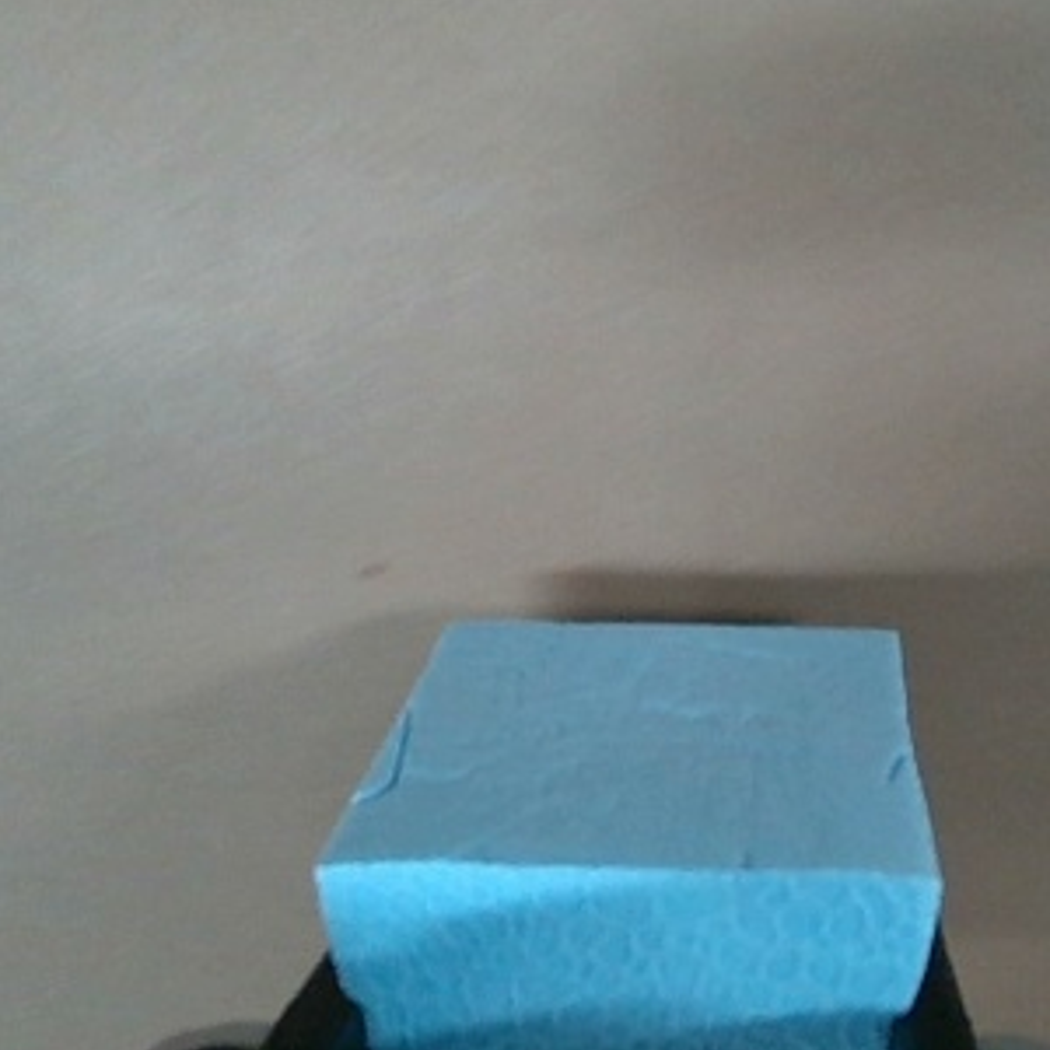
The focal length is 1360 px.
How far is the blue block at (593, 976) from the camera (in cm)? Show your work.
Real span: about 5.3 cm
Edges: (344, 976), (918, 976)
Span in pixels = 918 - 344 = 574 px
Depth = focal length * real span / span in pixels = 1360 * 5.3 / 574 = 12.6 cm
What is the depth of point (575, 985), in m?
0.123
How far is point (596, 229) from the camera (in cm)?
18.7
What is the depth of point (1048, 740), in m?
0.202
